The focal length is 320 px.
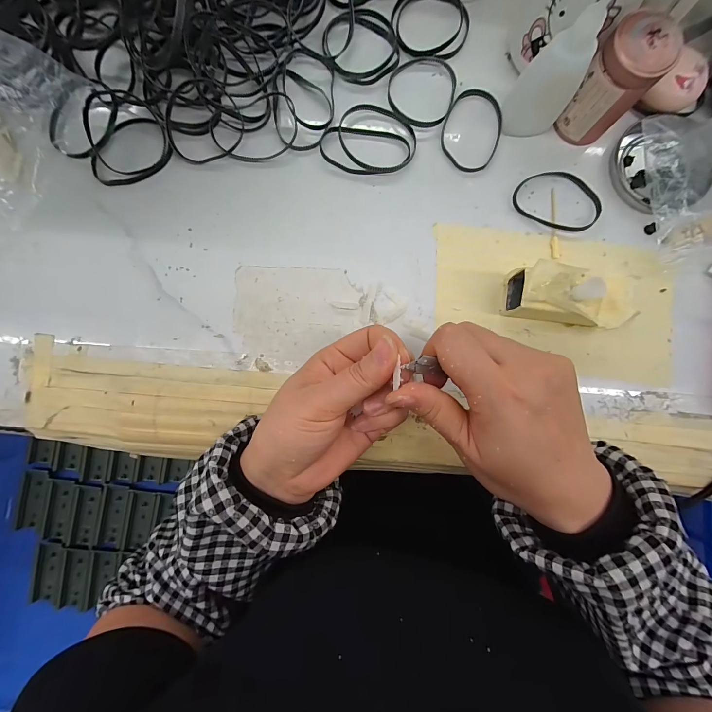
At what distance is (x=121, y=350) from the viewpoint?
0.842ft

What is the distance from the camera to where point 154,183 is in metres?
0.27

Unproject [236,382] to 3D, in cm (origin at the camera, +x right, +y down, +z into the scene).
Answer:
(-9.5, 2.1, 25.5)

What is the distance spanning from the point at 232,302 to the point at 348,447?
5.93 inches

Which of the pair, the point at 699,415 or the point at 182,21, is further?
the point at 699,415

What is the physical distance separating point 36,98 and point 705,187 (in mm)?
532

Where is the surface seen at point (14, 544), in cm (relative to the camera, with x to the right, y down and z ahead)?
(-57.2, 31.6, 53.6)

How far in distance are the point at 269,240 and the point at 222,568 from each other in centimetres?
23.9

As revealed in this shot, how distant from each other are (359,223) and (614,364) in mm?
239

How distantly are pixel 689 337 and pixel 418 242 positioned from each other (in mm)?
237

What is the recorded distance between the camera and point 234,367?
25.8 cm

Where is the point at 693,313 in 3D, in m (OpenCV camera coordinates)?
(0.280, -0.035, 0.265)

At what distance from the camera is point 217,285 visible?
0.26m

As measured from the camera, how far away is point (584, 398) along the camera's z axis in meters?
0.26

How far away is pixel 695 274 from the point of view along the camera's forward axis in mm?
262

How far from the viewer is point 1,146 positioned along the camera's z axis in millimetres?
260

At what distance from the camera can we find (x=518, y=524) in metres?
0.20

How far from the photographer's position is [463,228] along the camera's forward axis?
26.6cm

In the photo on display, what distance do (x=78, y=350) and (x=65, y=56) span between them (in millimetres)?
241

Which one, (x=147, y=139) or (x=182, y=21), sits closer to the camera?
(x=182, y=21)
